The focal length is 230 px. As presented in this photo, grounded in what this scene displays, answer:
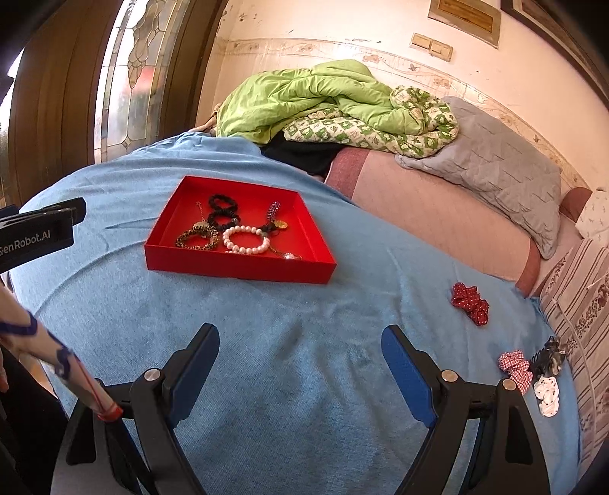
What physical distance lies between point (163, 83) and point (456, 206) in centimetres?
129.5

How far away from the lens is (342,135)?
0.617 m

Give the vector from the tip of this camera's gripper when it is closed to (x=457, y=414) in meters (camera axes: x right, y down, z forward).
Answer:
(0.048, 0.011, -0.080)

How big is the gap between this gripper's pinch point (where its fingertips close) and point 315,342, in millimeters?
110

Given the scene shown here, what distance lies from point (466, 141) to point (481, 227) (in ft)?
0.864

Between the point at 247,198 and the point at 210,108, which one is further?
the point at 210,108

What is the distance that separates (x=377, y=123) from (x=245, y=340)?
0.663 meters

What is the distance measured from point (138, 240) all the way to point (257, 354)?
0.739 ft

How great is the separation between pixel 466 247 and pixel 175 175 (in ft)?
2.590

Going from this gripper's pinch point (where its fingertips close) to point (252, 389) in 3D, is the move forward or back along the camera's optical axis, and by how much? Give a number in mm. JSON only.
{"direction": "forward", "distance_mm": 38}

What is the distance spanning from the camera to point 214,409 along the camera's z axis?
14.4 centimetres

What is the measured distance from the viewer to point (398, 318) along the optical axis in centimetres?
29.4

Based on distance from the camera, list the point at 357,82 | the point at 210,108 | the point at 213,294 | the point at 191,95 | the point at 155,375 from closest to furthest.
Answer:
1. the point at 155,375
2. the point at 213,294
3. the point at 357,82
4. the point at 191,95
5. the point at 210,108

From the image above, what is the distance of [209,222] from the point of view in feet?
1.102

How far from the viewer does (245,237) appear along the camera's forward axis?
34.2 centimetres

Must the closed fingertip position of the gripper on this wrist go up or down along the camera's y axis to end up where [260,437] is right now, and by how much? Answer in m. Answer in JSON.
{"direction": "down", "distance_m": 0.093}

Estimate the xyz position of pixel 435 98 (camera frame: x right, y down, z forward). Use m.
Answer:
(0.410, -0.498, 0.490)

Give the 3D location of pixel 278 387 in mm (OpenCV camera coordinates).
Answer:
(-19, 105, 175)

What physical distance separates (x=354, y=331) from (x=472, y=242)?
0.552 m

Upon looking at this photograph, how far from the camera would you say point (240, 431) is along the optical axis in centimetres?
13.6

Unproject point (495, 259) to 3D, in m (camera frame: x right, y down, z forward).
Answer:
(0.596, -0.010, 0.532)

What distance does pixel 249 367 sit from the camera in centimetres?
18.4

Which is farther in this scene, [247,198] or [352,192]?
[352,192]

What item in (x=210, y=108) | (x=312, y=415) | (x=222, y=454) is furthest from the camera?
(x=210, y=108)

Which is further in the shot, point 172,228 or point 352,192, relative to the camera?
point 352,192

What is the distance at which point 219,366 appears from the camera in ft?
0.575

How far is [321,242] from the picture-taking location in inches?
13.34
